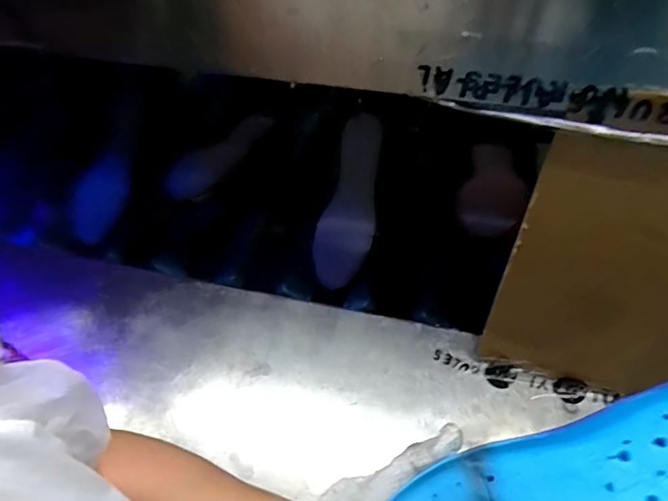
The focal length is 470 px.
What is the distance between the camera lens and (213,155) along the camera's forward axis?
79.5cm

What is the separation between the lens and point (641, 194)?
1.017ft

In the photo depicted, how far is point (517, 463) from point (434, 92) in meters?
0.246

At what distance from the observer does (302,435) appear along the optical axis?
0.533 meters

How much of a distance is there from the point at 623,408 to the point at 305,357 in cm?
37.0

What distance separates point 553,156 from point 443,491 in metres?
0.234

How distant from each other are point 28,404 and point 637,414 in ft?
1.100

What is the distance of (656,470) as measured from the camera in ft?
0.869

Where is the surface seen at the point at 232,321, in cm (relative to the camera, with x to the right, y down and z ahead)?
(-13.3, 9.3, 62.2)

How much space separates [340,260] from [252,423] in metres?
0.254

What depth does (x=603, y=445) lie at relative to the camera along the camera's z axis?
28.0 centimetres

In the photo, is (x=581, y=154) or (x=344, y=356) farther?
(x=344, y=356)

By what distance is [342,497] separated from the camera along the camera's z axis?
32.5cm

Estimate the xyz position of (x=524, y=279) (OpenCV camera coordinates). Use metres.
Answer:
(0.174, 0.027, 0.416)

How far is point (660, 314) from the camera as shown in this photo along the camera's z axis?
384mm

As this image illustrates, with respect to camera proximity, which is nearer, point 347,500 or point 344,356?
point 347,500

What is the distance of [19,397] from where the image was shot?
22.9cm

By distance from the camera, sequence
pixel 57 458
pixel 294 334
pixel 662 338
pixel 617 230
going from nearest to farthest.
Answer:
1. pixel 57 458
2. pixel 617 230
3. pixel 662 338
4. pixel 294 334

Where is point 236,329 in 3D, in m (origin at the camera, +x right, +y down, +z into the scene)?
(-0.125, 0.101, 0.611)

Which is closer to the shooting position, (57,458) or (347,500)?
(57,458)

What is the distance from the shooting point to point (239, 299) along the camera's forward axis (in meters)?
0.645

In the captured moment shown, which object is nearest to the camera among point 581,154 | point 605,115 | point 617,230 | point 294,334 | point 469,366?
point 605,115

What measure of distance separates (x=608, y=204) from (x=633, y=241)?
4.6cm
